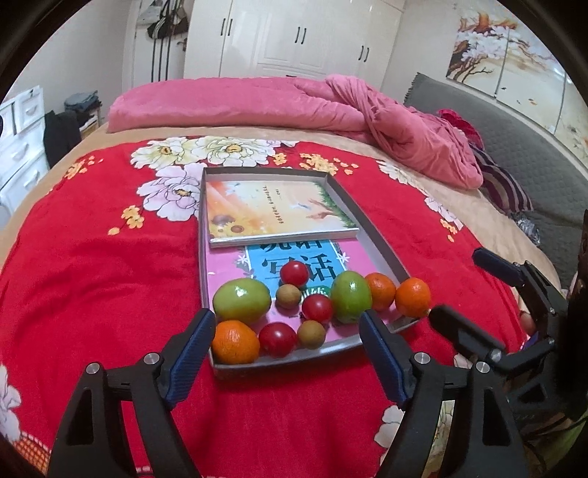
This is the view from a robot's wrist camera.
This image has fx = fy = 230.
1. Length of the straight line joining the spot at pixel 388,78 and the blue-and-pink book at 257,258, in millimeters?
3098 millimeters
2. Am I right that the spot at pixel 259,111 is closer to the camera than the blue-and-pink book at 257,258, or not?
nope
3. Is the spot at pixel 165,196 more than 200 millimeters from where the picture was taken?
yep
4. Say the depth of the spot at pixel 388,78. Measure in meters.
2.034 meters
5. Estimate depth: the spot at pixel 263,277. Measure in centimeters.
23.6 centimeters
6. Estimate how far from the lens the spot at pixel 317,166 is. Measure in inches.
17.6 inches
